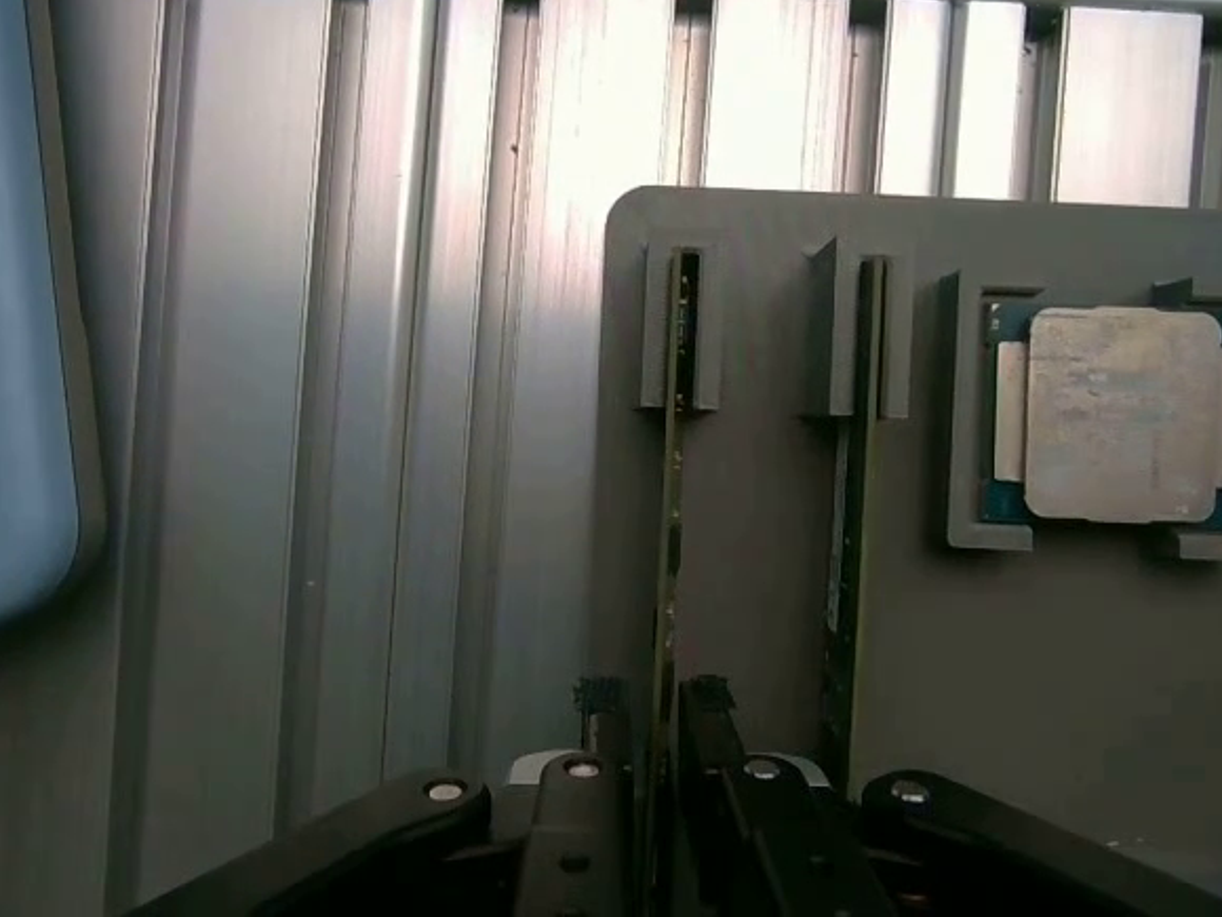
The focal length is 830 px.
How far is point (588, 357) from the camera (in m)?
0.188
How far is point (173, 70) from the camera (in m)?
0.193
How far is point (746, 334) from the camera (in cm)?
18.2
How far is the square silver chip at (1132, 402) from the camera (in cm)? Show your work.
Physical size ≈ 4.3 cm
Edges: (1126, 521), (1137, 308)
Apparent size = √((1137 − 1126)² + (521 − 308)²) = 213 px
Distance = focal length × physical size ÷ apparent size = 830 × 4.3 ÷ 213 = 16.8 cm
